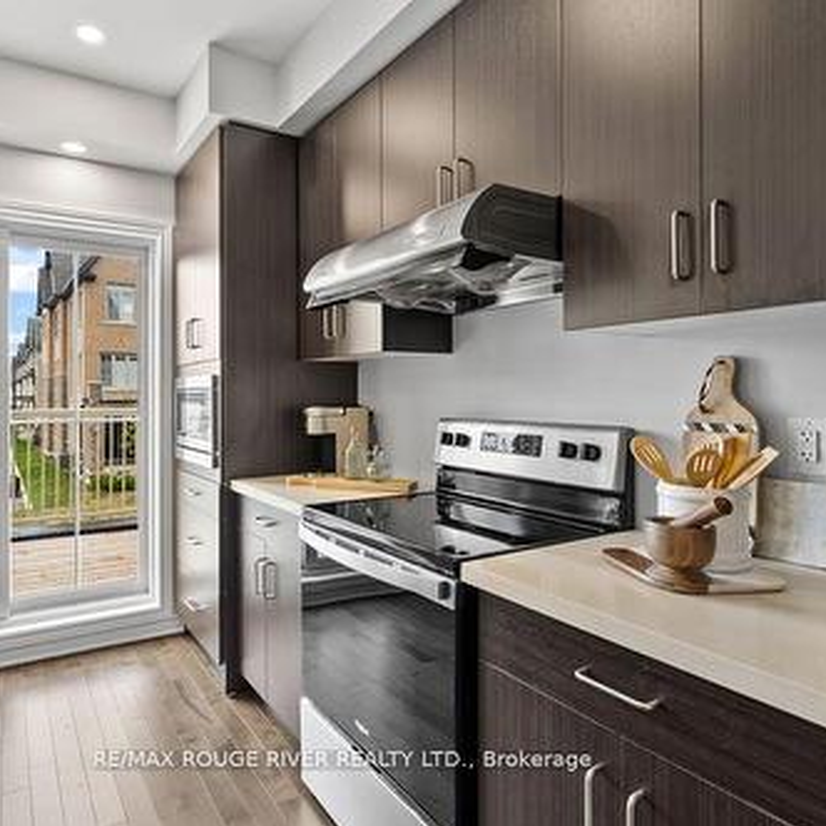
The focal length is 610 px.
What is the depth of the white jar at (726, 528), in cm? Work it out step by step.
Opposite edges: (653, 514), (753, 514)
True span across the line of sight ≈ 19.5 cm
Span in the image = 753 - 653 = 100 px
Depth = focal length · true span / span in the image = 610 · 19.5 / 100 = 119.0 cm
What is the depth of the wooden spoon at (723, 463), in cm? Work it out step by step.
Opposite edges: (731, 436), (720, 488)
True span across the line of sight ≈ 10.6 cm
Span in the image = √((731 - 720)² + (488 - 436)²) = 53 px
Depth = focal length · true span / span in the image = 610 · 10.6 / 53 = 122.0 cm
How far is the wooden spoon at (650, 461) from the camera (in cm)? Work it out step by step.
Opposite edges: (635, 435), (671, 482)
True span across the line of sight ≈ 12.8 cm
Span in the image = √((671 - 635)² + (482 - 435)²) = 59 px
Depth = focal length · true span / span in the image = 610 · 12.8 / 59 = 132.3 cm
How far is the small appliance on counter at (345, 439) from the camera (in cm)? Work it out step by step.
Opposite edges: (306, 435), (373, 435)
True span across the line of sight ≈ 29.1 cm
Span in the image = 373 - 306 = 67 px
Depth = focal length · true span / span in the image = 610 · 29.1 / 67 = 264.9 cm
